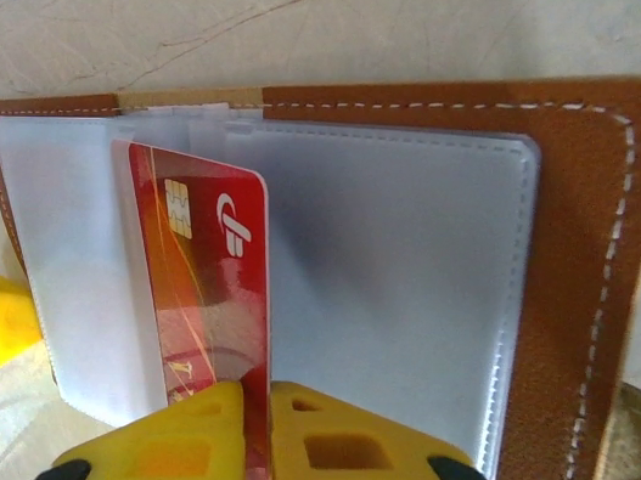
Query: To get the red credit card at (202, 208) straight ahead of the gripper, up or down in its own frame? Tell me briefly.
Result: Go up.
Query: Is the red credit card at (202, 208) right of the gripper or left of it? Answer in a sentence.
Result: Measured against the claw, the red credit card at (202, 208) lies left.
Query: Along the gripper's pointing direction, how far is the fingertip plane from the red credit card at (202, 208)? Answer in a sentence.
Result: Measured along the approach axis, the fingertips are short of the red credit card at (202, 208) by 0.5 inches.
